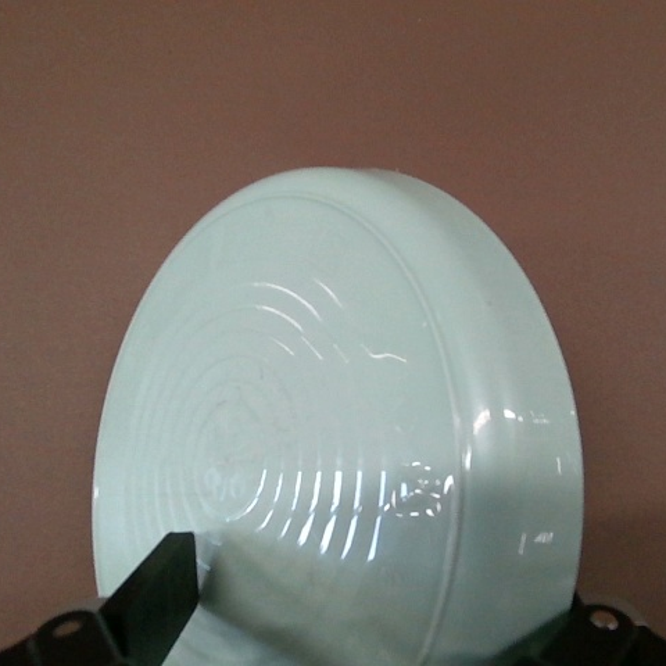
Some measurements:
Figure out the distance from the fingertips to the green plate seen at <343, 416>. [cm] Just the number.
5.9
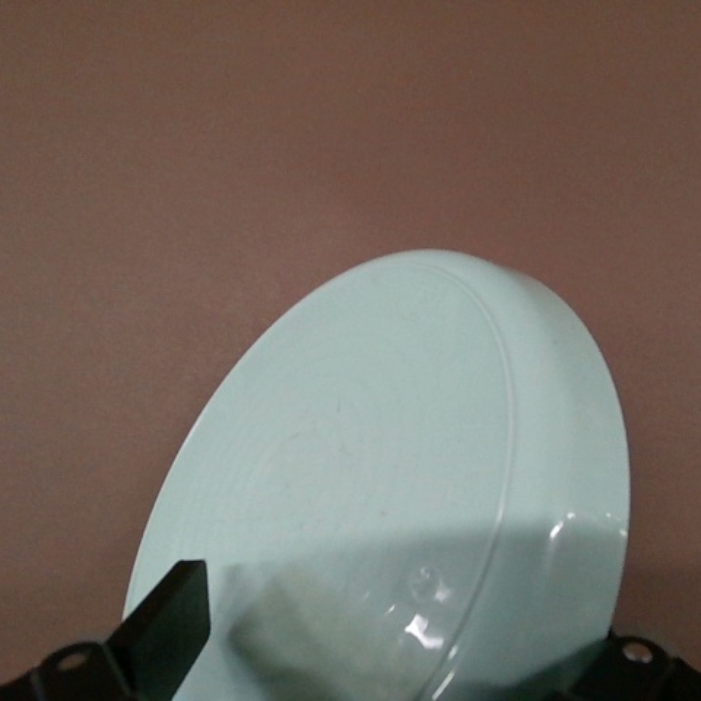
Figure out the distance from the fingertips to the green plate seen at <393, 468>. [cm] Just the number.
4.6
